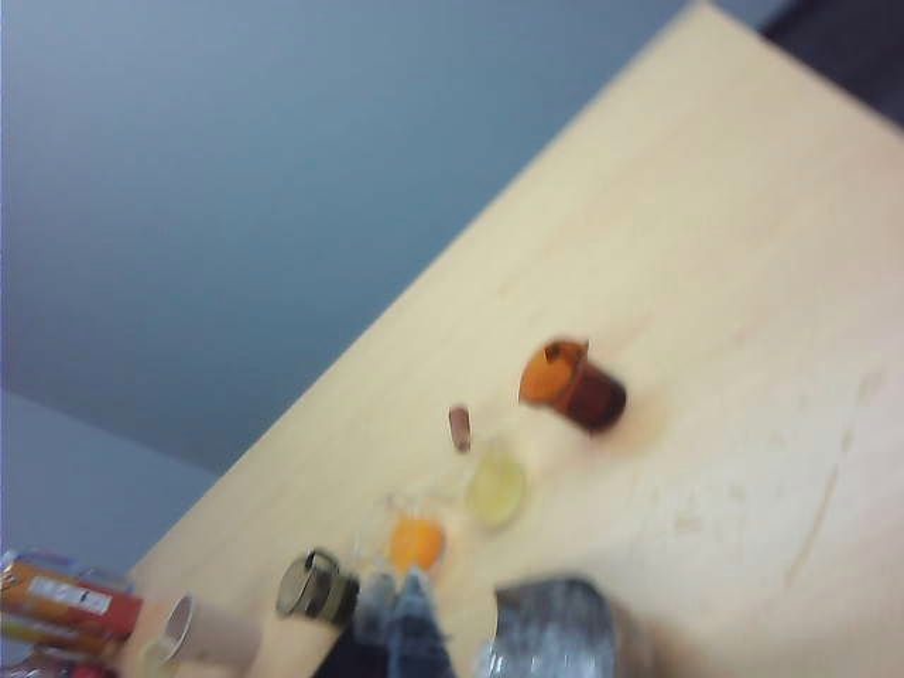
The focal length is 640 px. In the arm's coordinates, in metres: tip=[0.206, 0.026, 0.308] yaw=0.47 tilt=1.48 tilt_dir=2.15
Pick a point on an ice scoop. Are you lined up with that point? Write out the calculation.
Ice scoop: at (558, 627)
Going straight down, the gripper lands: below the image
Offset right in the image ≈ -0.182 m
Offset up in the image ≈ 0.139 m
Image right, in the arm's axes = (cos(yaw), sin(yaw)) = (cos(0.47), sin(0.47)) = (0.892, 0.453)
Image up, in the arm's axes = (-sin(yaw), cos(yaw)) = (-0.453, 0.892)
Move = offset right × image right + offset up × image up = -0.182 × (0.892, 0.453) + 0.139 × (-0.453, 0.892) = (-0.225, 0.042) m
Goal = tip + move = (0.206, 0.026) + (-0.225, 0.042) = (-0.019, 0.068) m
Length of the move = √((-0.225)² + 0.042²) = 0.229 m
Lined up (within 0.02 m)? 0.229 ≥ 0.02, so no
